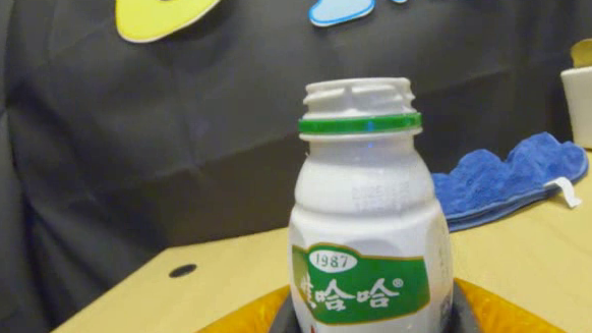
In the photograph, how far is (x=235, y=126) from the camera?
0.59 meters

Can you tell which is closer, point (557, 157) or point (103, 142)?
point (557, 157)

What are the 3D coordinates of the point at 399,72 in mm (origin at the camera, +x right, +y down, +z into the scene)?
(169, -179, 504)

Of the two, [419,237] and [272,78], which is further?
[272,78]

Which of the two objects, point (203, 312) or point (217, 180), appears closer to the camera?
point (203, 312)

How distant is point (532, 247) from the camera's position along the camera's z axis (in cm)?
26.0

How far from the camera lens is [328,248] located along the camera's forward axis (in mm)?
91

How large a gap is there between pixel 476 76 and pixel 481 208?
0.887 ft

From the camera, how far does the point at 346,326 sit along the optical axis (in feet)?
0.30

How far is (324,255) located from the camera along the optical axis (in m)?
0.09

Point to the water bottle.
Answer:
(369, 262)

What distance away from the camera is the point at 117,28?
63.0cm

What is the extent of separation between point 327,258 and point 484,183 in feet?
1.38

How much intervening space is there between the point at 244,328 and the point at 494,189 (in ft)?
1.36

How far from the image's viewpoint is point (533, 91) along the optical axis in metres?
0.45

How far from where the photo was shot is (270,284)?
0.41 m

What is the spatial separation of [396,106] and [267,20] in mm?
538

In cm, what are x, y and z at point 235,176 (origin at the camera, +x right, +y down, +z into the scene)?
(-11.6, 2.3, 61.3)
